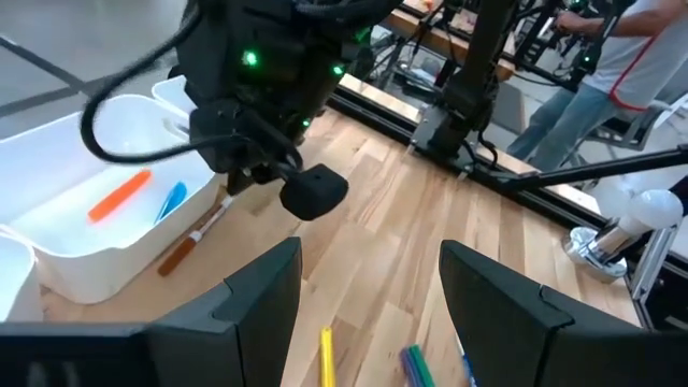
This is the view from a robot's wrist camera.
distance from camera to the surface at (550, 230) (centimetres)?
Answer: Approx. 61.3 cm
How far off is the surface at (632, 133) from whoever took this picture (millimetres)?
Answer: Approx. 2439 mm
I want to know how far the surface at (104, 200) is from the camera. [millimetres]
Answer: Approx. 367 mm
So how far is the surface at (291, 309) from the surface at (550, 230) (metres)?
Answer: Approx. 0.645 m
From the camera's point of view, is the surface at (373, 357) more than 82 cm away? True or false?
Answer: False
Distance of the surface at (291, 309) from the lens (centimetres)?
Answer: Approx. 9.1 cm
